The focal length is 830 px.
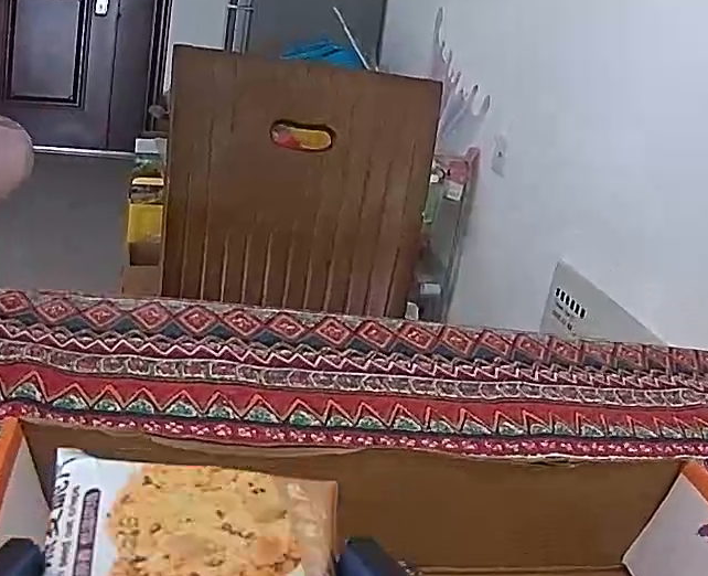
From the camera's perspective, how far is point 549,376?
25.54 inches

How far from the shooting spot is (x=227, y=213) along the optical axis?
117.7cm

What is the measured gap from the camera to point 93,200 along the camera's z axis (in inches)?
140.72

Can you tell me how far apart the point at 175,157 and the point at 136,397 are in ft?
2.341

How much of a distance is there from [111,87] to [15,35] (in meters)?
0.633

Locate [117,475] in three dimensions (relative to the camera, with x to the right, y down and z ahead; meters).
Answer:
(-0.043, 0.034, 0.144)

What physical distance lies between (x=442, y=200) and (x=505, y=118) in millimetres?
298

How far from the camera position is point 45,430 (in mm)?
312

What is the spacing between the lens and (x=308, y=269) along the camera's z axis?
4.020 ft

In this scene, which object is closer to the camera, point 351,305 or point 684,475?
point 684,475

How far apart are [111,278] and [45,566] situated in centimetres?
274.6

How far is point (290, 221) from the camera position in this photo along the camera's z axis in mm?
1197

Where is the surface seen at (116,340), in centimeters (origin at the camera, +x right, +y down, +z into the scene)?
(-16.7, 3.6, 56.5)

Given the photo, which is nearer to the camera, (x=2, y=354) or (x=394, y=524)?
(x=394, y=524)

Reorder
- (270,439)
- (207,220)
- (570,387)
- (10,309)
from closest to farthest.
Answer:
(270,439) < (10,309) < (570,387) < (207,220)

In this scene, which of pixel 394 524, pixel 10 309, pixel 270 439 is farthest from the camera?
pixel 10 309

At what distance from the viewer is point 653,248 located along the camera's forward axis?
136.7 centimetres

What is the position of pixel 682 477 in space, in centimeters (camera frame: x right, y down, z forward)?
(16.9, 9.0, 38.6)

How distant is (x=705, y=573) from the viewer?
0.350 metres

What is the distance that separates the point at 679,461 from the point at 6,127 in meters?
0.404

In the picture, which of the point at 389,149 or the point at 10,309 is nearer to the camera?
the point at 10,309

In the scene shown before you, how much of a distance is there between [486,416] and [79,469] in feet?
1.455

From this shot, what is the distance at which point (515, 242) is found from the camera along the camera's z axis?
188.1cm
